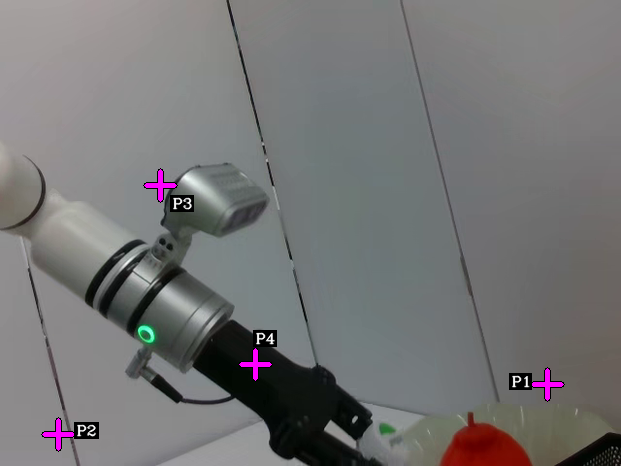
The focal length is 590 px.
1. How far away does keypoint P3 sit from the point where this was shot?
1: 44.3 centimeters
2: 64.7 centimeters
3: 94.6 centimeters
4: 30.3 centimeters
3
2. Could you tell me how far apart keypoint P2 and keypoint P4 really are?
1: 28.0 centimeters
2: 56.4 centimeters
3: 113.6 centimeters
2
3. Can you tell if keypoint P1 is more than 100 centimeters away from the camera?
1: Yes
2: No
2
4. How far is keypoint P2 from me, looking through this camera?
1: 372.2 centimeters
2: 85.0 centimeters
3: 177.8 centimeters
2
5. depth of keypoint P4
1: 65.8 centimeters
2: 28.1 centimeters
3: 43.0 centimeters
3
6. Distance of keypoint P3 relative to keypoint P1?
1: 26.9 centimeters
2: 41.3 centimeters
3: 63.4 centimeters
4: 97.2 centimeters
3
